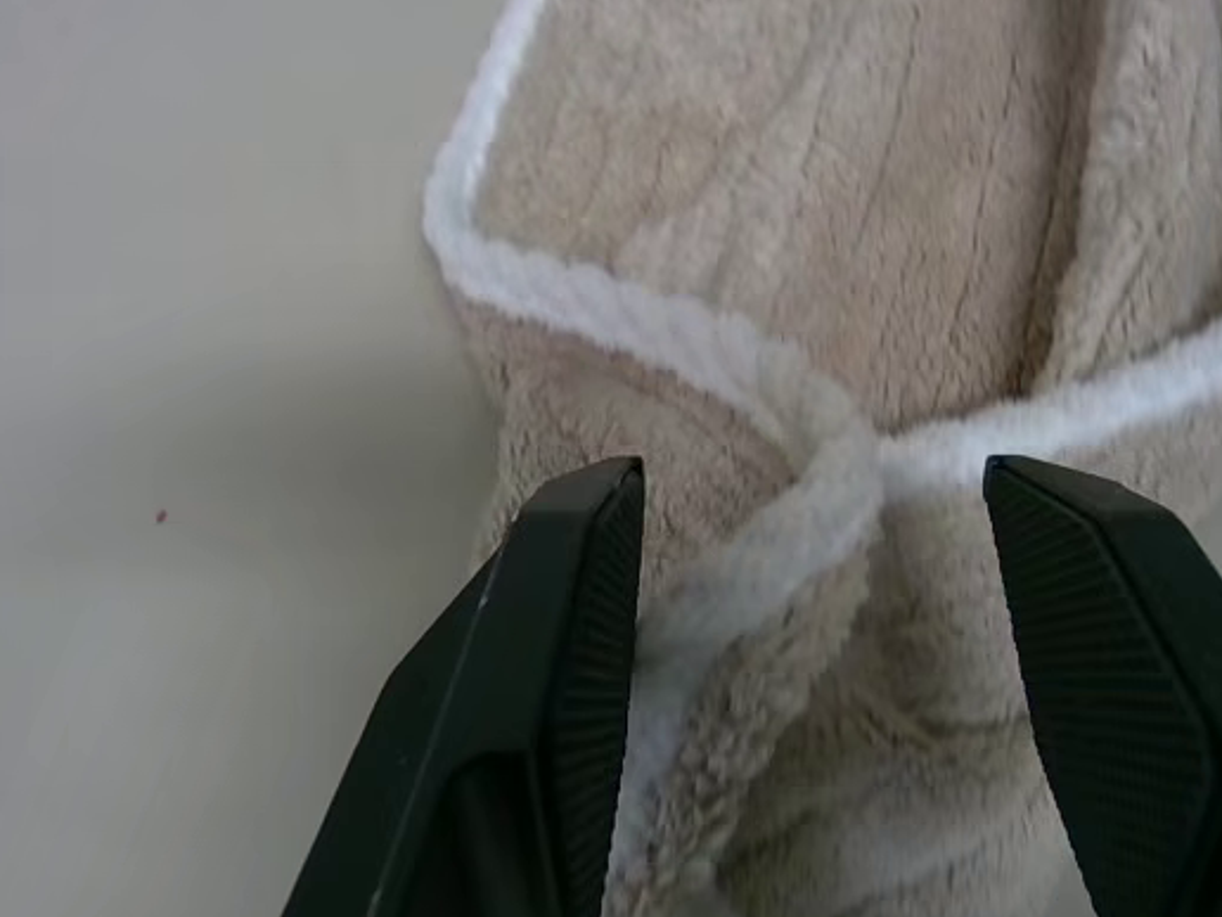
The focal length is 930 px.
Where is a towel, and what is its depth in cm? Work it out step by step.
Location: (872, 164)
Edge pixels: (435, 174), (1217, 489)
Apparent size = sqrt((1217 - 435)^2 + (489 - 174)^2) = 843 px
Physical size: about 14.4 cm
Depth = focal length * physical size / apparent size = 930 * 14.4 / 843 = 15.9 cm
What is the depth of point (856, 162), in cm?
16.0
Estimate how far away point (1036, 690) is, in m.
0.089
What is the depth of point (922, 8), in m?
0.178
